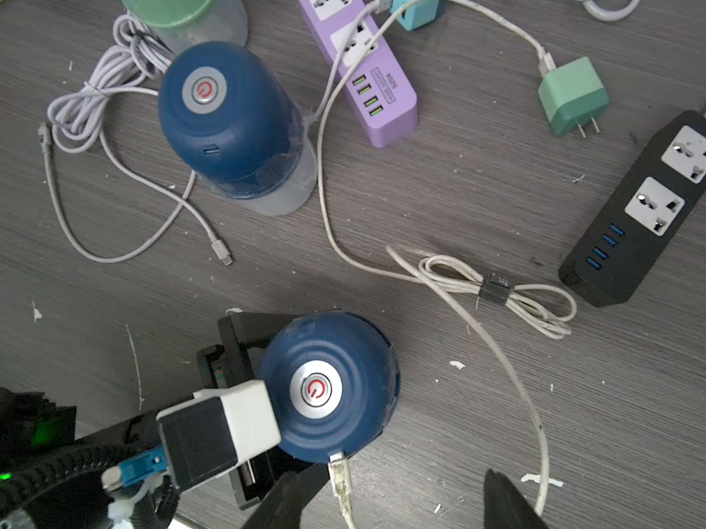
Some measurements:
the loose green adapter offset above or below gripper aim (wrist camera) (m; count down as positive): -0.10
the black strip offset above or below gripper aim (wrist camera) (m; count down as positive): -0.03
gripper advance needed to reach the black strip (m): 0.21
